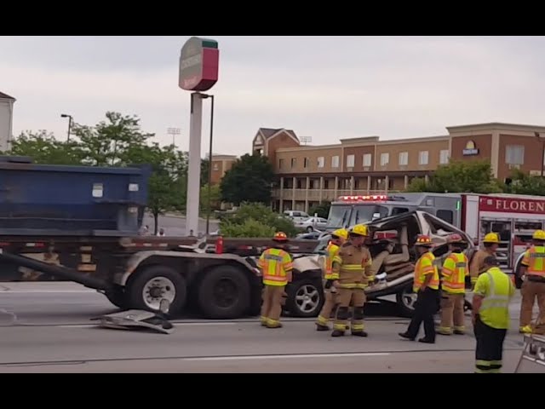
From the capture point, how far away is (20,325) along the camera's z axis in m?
12.0

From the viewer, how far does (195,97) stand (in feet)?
86.3

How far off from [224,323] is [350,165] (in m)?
59.6

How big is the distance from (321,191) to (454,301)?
6270 centimetres

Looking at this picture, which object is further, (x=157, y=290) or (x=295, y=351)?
(x=157, y=290)

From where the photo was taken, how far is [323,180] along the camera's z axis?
75625 millimetres

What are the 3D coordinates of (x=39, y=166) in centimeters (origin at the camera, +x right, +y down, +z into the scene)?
(-361, -59, 1233)

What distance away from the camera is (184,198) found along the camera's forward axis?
3516 cm

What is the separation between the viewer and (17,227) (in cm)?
1238

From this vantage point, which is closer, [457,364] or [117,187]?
[457,364]

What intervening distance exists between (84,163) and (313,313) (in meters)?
23.3

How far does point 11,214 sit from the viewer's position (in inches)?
484

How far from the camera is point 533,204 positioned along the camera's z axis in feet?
77.0

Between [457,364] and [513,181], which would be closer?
[457,364]

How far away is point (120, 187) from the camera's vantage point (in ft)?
42.2

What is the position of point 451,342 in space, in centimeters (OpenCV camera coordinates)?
(270, 207, 1198)

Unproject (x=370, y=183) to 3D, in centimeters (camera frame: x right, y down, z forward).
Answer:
(853, -182, 6950)

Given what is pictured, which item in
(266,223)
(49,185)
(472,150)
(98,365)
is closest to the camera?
(98,365)

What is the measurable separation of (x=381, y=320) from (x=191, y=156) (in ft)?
43.1

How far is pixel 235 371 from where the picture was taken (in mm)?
9148

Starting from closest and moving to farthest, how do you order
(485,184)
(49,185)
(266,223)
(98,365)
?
(98,365), (49,185), (266,223), (485,184)

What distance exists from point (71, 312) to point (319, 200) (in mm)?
61889

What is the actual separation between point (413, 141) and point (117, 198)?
177 feet
